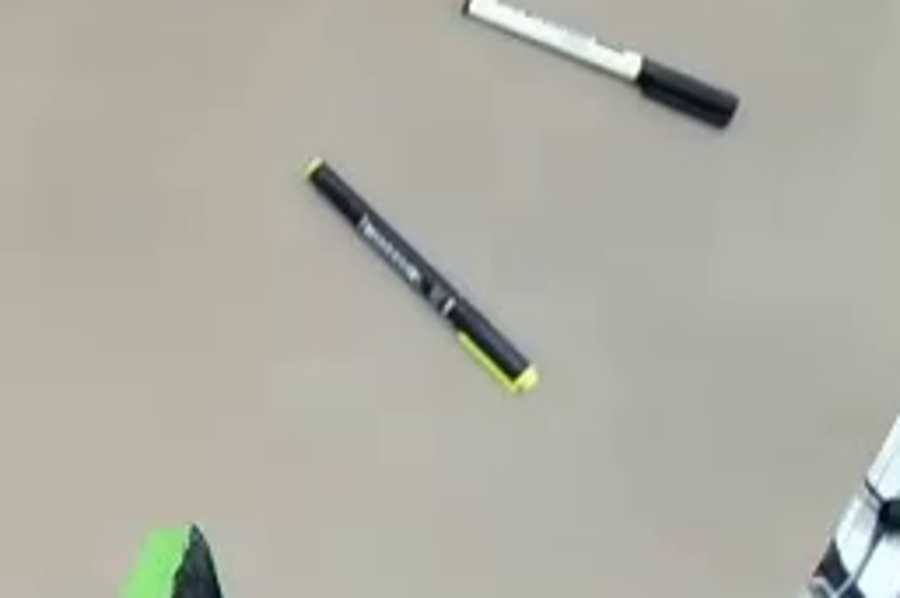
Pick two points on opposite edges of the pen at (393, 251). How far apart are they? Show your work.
Real span ≈ 13.3 cm
Edges: (310, 168), (531, 388)
Span in the image = √((531 − 310)² + (388 − 168)²) = 312 px
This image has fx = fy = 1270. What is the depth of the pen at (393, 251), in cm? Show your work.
Distance from the camera = focal length × real span ÷ span in the image = 1270 × 13.3 ÷ 312 = 54.1 cm
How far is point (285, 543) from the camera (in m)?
0.481
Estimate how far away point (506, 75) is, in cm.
58.6
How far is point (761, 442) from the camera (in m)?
0.530
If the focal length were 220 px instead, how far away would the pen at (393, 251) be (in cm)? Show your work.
Distance from the camera = focal length × real span ÷ span in the image = 220 × 13.3 ÷ 312 = 9.4 cm
